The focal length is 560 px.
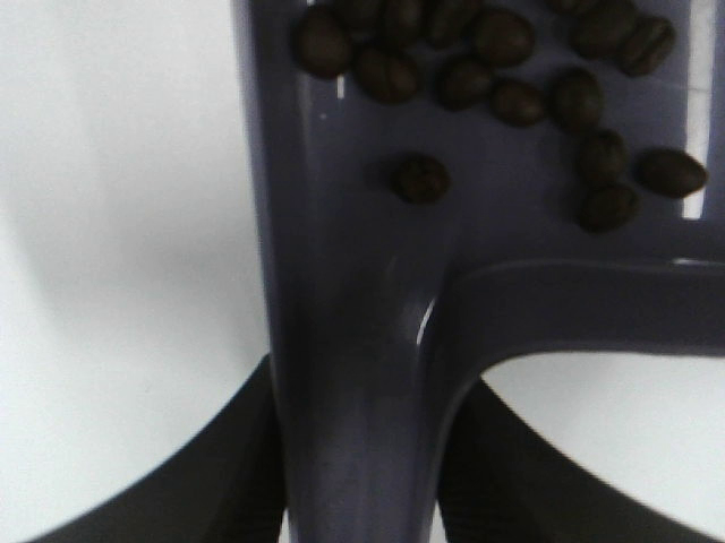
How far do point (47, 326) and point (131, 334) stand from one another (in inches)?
0.83

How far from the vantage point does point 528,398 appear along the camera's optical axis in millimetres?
137

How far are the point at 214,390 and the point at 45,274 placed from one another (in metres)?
0.048

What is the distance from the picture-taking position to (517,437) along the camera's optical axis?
0.084 m

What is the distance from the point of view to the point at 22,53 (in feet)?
0.334

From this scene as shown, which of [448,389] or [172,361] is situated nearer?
[448,389]

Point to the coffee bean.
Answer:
(519, 101)

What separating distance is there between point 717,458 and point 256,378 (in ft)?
0.396

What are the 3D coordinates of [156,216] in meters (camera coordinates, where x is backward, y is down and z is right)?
(-0.118, -0.006, -0.043)

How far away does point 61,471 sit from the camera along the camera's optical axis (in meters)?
0.164

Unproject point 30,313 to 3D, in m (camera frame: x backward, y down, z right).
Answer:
(-0.135, 0.016, -0.079)

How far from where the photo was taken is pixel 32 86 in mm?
105

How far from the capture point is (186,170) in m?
0.111

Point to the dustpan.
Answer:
(340, 227)

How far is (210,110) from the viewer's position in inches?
4.13

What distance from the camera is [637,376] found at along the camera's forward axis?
0.429 feet

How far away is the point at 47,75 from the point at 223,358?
72mm

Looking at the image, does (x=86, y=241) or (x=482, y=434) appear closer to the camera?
(x=482, y=434)

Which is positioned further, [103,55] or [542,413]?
[542,413]
